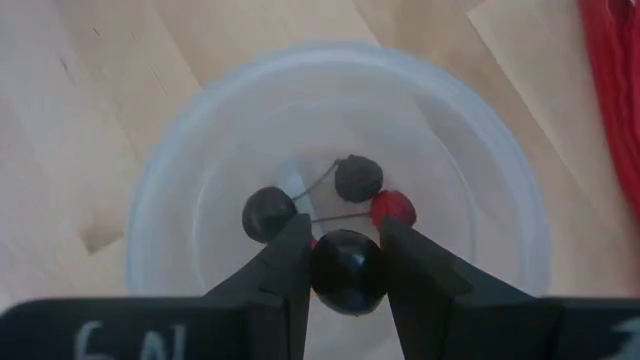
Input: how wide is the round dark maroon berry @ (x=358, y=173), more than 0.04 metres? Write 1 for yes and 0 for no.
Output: 0
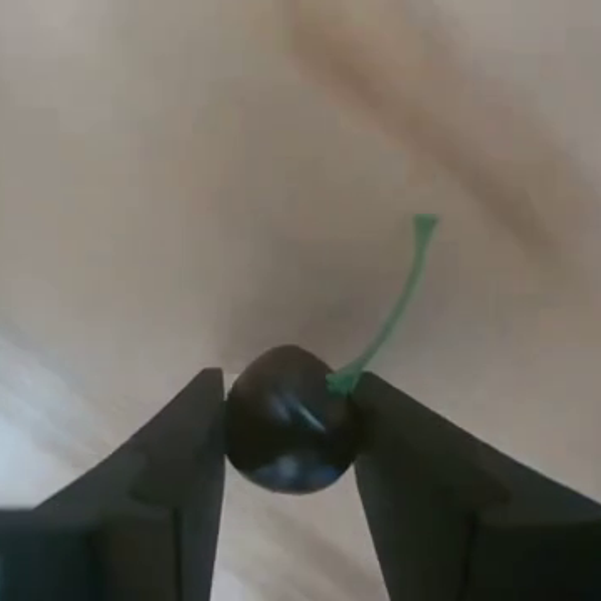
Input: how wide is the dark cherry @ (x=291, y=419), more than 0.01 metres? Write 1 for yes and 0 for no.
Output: 1
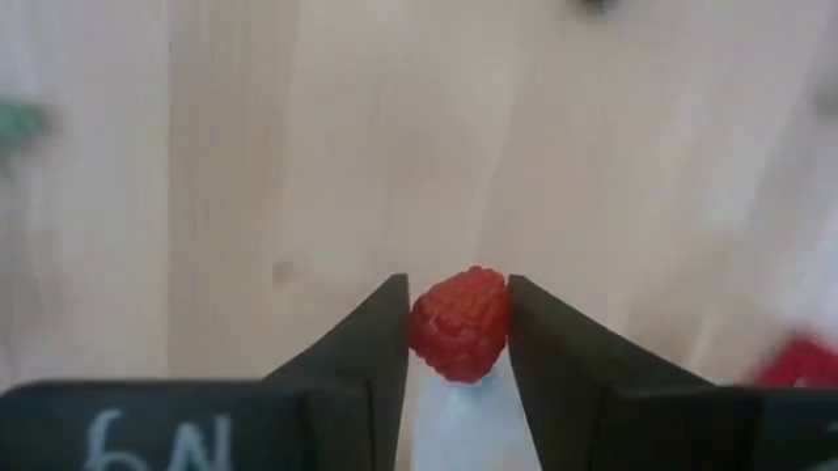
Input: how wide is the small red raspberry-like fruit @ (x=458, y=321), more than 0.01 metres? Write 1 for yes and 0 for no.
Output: 1
